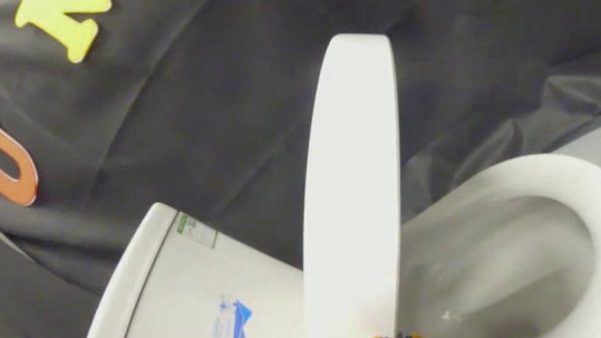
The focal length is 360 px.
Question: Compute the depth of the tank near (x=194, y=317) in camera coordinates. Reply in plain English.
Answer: The tank near (x=194, y=317) is at a depth of 41.6 centimetres.

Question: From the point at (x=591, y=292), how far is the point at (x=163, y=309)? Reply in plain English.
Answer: The straight-line distance between the point at (x=591, y=292) and the point at (x=163, y=309) is 47.6 centimetres.

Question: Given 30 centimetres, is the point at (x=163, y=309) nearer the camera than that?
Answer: no

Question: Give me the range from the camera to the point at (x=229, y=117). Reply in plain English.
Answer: Along the camera's viewing axis, the point at (x=229, y=117) is 91.6 centimetres out.

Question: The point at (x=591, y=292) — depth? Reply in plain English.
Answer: From the lens, the point at (x=591, y=292) is about 22.5 centimetres away.

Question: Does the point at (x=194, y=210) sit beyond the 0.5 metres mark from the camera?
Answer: yes

